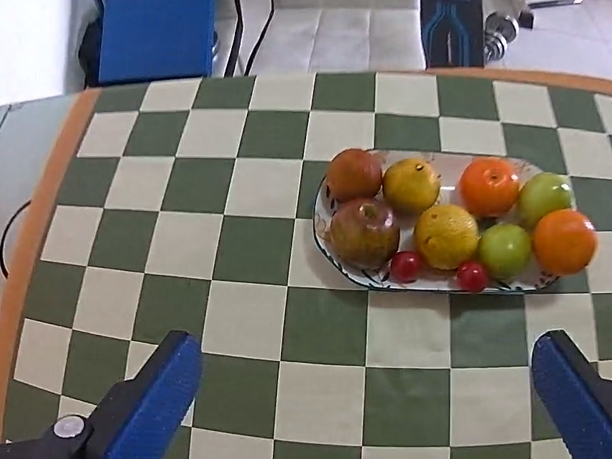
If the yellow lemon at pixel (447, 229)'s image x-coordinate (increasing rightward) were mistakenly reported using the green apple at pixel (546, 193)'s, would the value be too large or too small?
too large
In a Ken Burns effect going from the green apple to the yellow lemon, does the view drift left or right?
left
